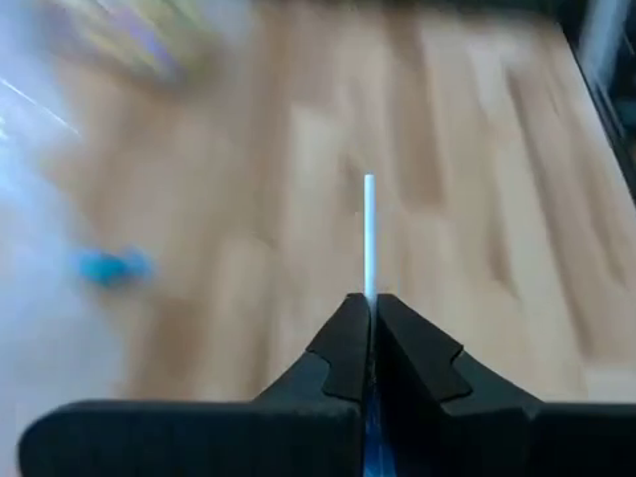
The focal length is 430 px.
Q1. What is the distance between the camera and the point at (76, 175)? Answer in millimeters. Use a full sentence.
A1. The depth of the point at (76, 175) is 344 millimeters.

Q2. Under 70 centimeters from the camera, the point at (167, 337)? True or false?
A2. True

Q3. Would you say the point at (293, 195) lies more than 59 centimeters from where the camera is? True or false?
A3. False

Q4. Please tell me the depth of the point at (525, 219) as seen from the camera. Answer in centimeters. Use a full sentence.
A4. The point at (525, 219) has a depth from the camera of 36 centimeters.

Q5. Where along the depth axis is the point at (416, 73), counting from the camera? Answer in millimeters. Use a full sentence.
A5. From the viewpoint of this photo, the point at (416, 73) is 447 millimeters away.

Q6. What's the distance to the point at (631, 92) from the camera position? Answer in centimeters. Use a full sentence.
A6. In camera coordinates, the point at (631, 92) has a depth of 58 centimeters.

